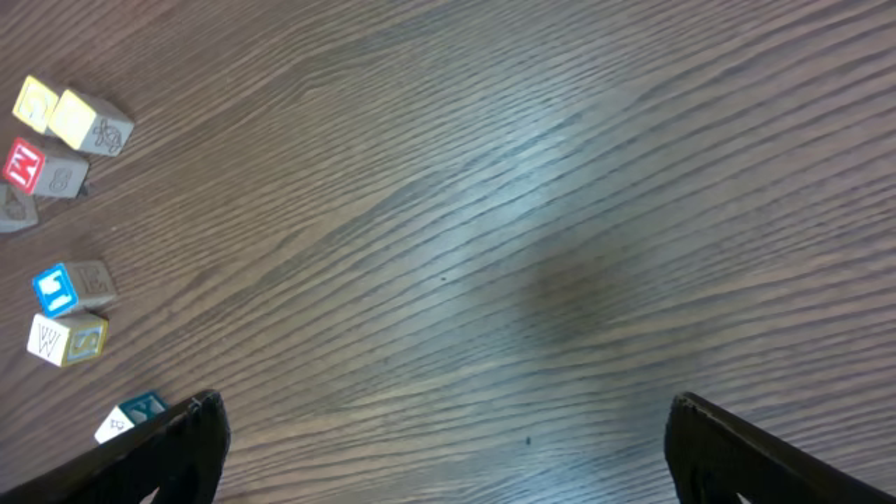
Using clock directions with 12 straight ahead, is the pale block seen at <45, 168> nearer 9 o'clock or 3 o'clock for someone in front of the camera facing it?
Answer:
3 o'clock
A vertical line starts at the photo's centre and slides sideways. To reach a side edge without ever crossing the cream hammer-marked cube seen at <66, 340>, which way should it slide, right or left?
Answer:
right
